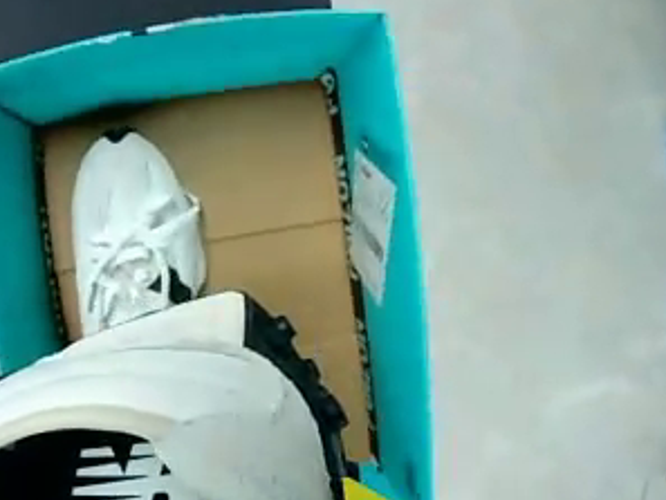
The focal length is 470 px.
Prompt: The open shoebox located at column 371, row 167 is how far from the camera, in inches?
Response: 14.1 inches.

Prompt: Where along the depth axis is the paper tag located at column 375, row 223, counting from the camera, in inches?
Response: 14.3 inches.

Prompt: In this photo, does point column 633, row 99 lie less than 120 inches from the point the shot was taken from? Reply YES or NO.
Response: YES.

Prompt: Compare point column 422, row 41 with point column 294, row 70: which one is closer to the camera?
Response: Point column 294, row 70.

